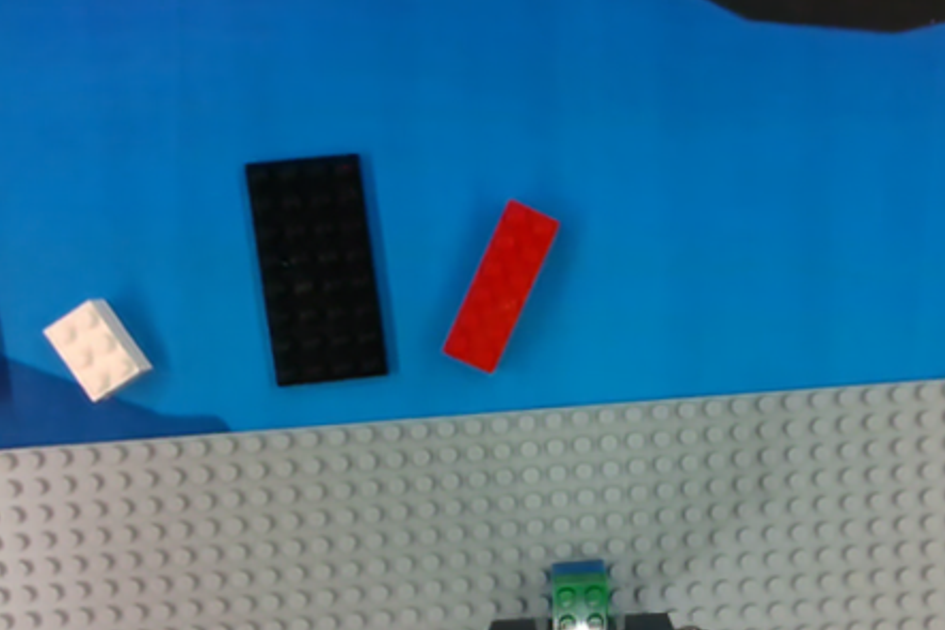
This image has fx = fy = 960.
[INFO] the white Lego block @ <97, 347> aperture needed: 1.8 cm
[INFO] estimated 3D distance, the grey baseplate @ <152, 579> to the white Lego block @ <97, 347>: 7.0 cm
